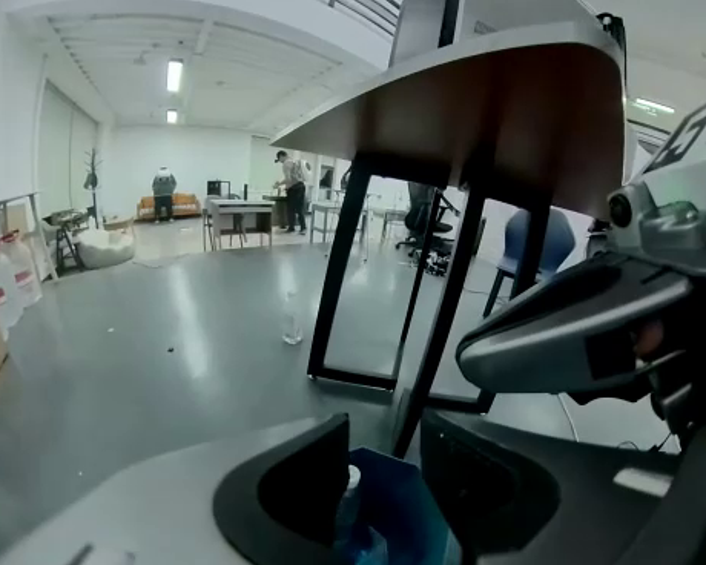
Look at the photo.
- closer to viewer the point at (329, 275) vs the point at (384, 146): the point at (384, 146)
- the point at (410, 409) z distance from camera: 16.4in
- the point at (459, 112) camera depth: 7.8in
- the point at (183, 211) depth from viewpoint: 227.4in
- camera-to-point at (312, 324) distance: 46.7in
